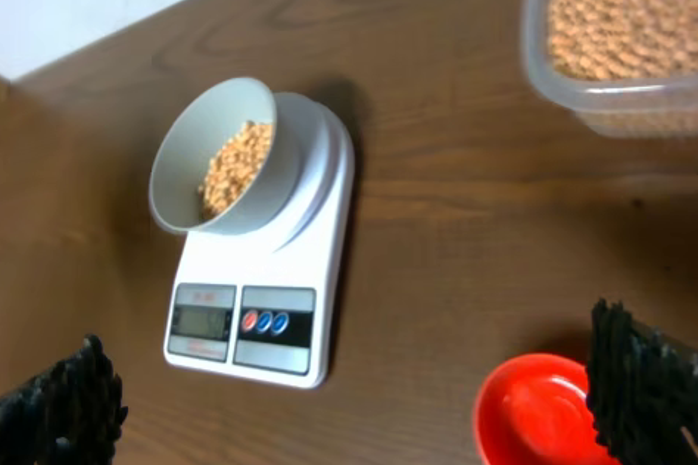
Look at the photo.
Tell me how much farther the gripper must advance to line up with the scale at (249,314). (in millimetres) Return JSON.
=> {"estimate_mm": 206}
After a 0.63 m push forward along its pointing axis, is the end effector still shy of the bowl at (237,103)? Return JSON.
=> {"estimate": false}
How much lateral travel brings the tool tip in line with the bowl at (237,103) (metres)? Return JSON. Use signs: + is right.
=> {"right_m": -0.078}
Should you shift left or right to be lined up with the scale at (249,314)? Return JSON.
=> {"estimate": "left"}
